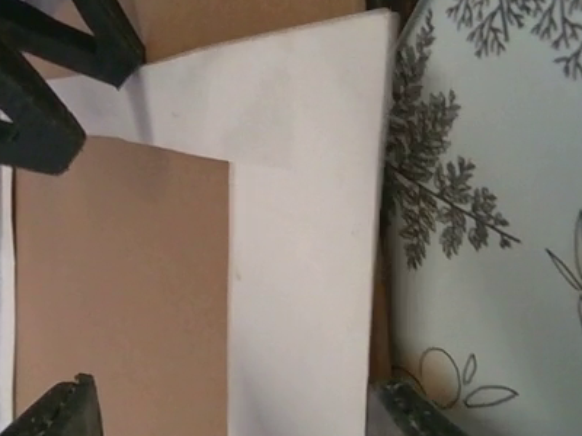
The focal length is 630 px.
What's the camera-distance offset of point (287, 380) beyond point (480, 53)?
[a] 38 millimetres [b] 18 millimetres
a
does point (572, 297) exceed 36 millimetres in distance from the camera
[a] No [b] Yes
b
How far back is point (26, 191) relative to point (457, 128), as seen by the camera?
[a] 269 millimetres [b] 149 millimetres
a
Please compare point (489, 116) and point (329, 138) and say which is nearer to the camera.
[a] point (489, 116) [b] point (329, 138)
a
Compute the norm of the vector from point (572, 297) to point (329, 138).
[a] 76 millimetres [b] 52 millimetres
b
